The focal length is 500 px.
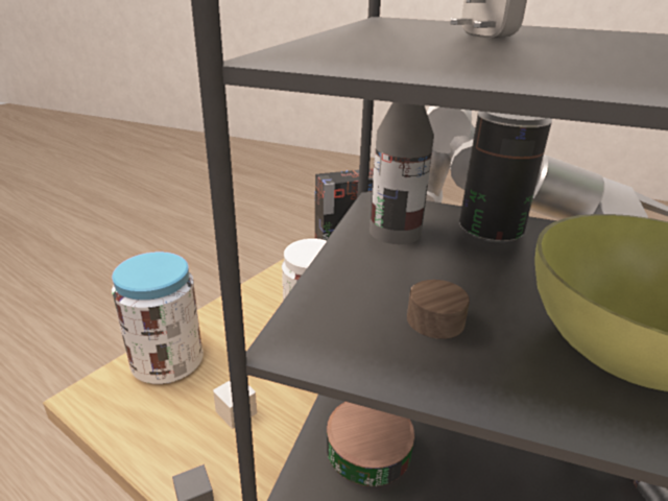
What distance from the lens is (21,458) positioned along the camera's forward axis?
1.215 meters

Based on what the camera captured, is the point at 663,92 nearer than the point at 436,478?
Yes

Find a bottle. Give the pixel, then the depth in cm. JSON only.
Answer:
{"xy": [401, 174], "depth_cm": 44.7}

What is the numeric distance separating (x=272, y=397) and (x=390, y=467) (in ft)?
0.565

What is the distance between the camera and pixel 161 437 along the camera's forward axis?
0.518 meters

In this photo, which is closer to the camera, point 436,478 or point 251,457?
point 251,457

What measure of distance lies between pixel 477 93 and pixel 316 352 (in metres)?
0.207

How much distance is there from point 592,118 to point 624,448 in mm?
195

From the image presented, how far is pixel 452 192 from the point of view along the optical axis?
108.20 inches

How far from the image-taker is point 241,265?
202.1cm

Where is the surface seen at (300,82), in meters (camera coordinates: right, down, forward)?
(-0.016, -0.077, 0.229)

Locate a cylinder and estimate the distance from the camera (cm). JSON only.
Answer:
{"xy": [437, 308], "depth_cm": 35.3}

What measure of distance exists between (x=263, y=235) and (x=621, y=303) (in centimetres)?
194.2

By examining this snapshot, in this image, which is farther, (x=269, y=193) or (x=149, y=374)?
(x=269, y=193)

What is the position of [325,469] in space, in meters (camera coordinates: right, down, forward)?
(-0.009, 0.212, 0.481)

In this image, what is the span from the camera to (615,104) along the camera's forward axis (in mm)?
193

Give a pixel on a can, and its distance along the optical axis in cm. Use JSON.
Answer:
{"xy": [368, 445], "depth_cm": 46.5}

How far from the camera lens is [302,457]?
49.2 centimetres

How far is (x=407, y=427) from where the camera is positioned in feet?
1.588

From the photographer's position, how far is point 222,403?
52.5 centimetres
